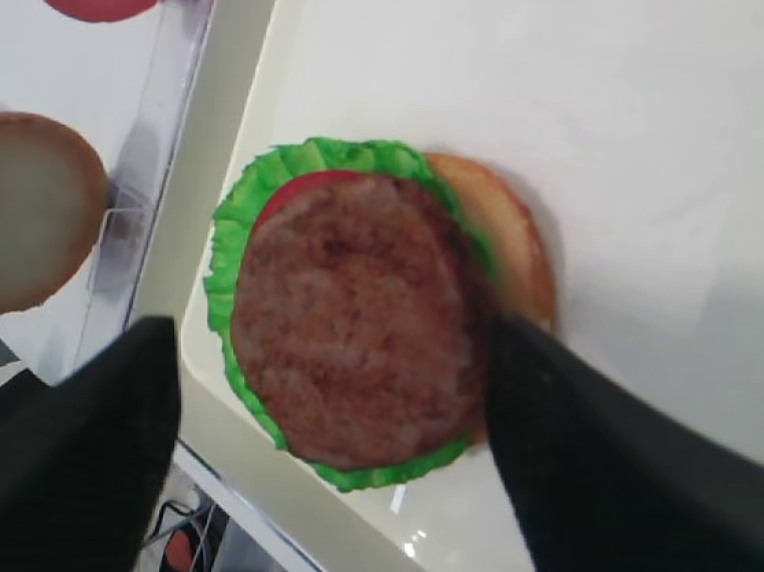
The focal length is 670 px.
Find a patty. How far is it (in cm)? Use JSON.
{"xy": [365, 307], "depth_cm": 20.6}
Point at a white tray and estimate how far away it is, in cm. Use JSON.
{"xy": [582, 51], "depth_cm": 20.2}
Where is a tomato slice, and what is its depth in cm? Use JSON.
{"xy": [301, 184], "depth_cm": 22.2}
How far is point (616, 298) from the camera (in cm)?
19.9
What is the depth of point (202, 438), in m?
0.283
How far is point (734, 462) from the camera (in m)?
0.073
